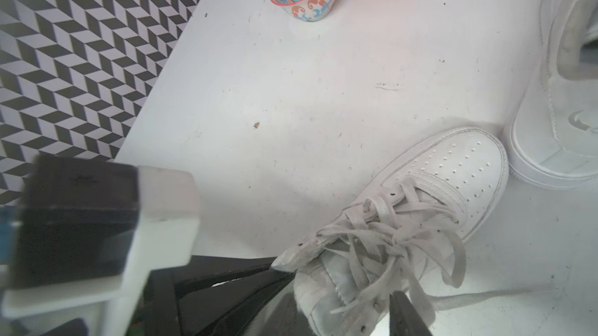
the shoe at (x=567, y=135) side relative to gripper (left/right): Right.
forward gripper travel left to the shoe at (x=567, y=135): 0.07 m.
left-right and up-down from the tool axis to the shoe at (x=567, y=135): Right by 0.15 m, up by 0.05 m.
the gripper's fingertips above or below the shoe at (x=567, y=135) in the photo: Below.
